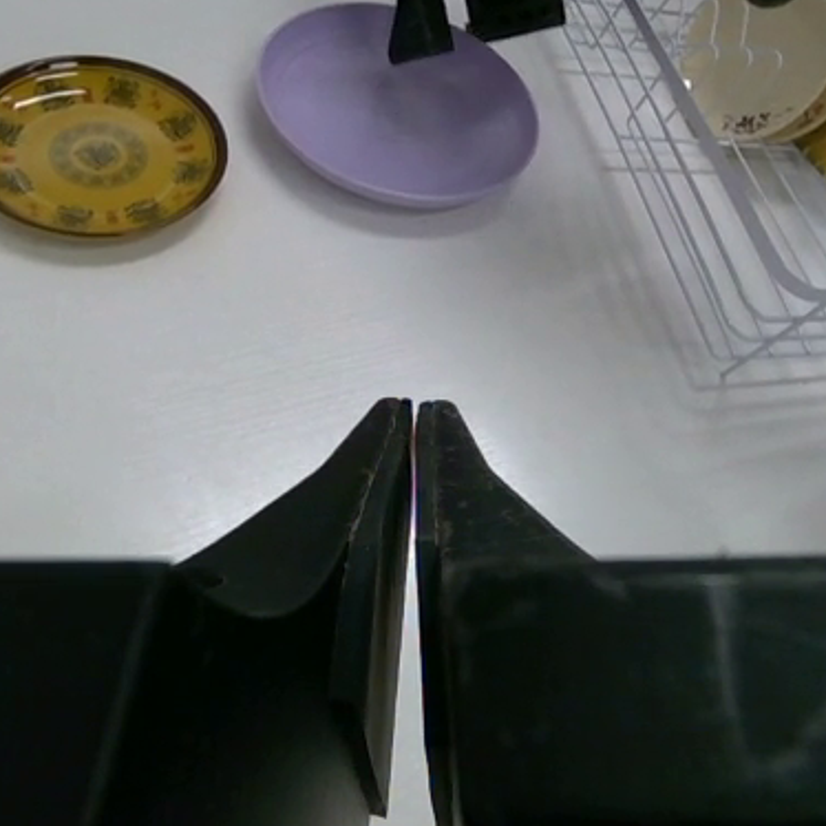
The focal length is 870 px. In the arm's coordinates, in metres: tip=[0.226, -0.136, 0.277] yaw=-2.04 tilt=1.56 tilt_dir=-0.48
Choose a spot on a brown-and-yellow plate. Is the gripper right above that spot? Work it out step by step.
Brown-and-yellow plate: at (82, 146)
Where the gripper would land: (262, 753)
Offset right in the image ≈ -0.148 m
Offset up in the image ≈ 0.320 m
Image right, in the arm's axes = (cos(yaw), sin(yaw)) = (cos(-2.04), sin(-2.04)) = (-0.452, -0.892)
Image up, in the arm's axes = (-sin(yaw), cos(yaw)) = (0.892, -0.452)
Move = offset right * image right + offset up * image up = -0.148 * (-0.452, -0.892) + 0.320 * (0.892, -0.452) = (0.352, -0.013) m
New position = tip + move = (0.226, -0.136) + (0.352, -0.013) = (0.578, -0.149) m
Length of the move = sqrt(0.352^2 + (-0.013)^2) = 0.352 m
Lined up (within 0.02 m)? 0.352 >= 0.02, so no
